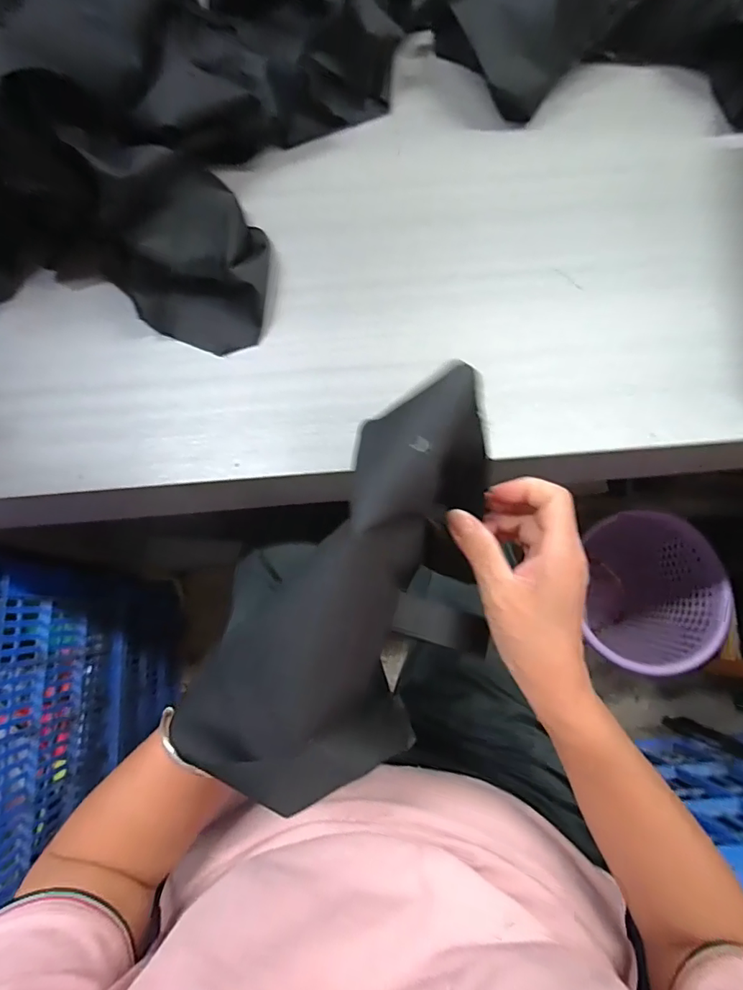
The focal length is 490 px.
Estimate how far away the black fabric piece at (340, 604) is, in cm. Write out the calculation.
Edges: (475, 369), (185, 765)
Real span ≈ 28.8 cm
Span in the image = sqrt((475 - 185)^2 + (765 - 369)^2) = 491 px
Depth = focal length * real span / span in the image = 490 * 28.8 / 491 = 28.7 cm
